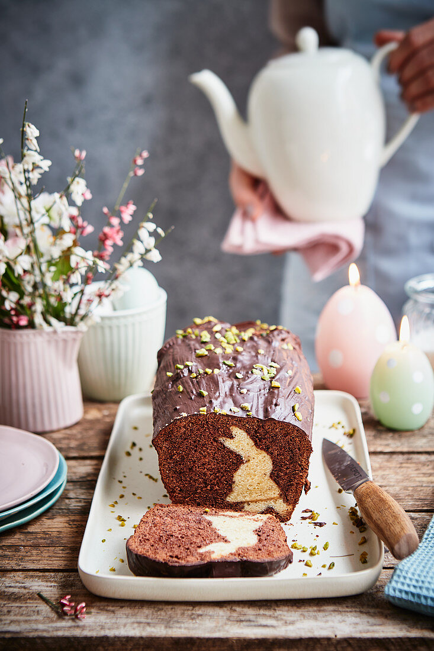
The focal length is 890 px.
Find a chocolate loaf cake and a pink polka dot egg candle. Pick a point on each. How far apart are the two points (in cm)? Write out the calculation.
Chocolate loaf cake: at (234, 416), depth ~ 63.1 cm
Pink polka dot egg candle: at (351, 336), depth ~ 78.7 cm
Difference across the image ~ 12.0 cm
Depth difference = 78.7 - 63.1 = 15.6 cm
Distance = sqrt(difference across the image**2 + depth difference**2) = sqrt(12.0**2 + 15.6**2) = 19.7 cm
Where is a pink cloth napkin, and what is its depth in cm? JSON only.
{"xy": [295, 237], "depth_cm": 89.7}
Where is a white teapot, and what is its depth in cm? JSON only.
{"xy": [311, 129], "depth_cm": 80.5}
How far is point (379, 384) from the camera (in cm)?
74.0
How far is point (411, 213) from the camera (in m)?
0.988
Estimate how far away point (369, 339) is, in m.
0.786
